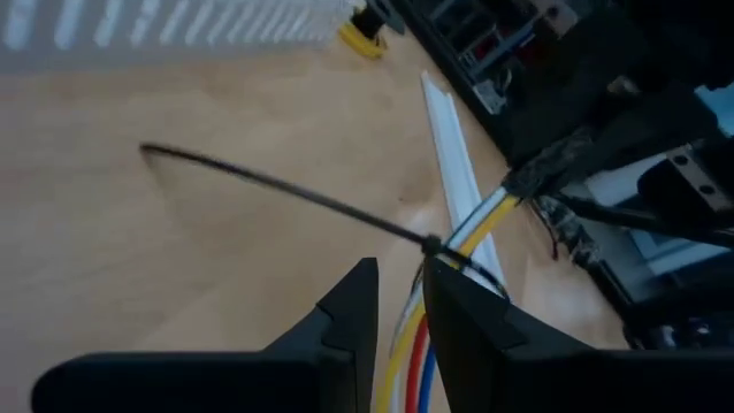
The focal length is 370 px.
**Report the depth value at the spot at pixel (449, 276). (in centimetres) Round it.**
About 9cm.

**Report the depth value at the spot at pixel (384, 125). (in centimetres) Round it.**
About 32cm.

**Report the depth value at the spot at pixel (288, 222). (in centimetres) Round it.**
About 18cm.

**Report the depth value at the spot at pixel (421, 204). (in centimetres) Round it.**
About 30cm.

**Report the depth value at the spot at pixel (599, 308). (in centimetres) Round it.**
About 53cm.

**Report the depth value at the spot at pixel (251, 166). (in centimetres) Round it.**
About 19cm.

